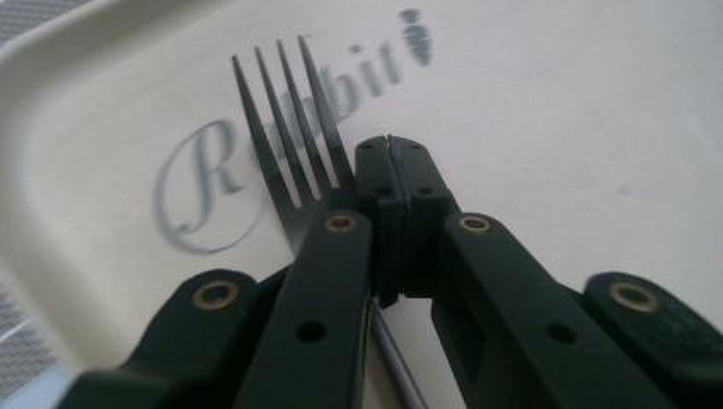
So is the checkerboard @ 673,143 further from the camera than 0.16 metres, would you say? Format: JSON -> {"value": null}
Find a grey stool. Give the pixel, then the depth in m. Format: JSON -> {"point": null, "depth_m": null}
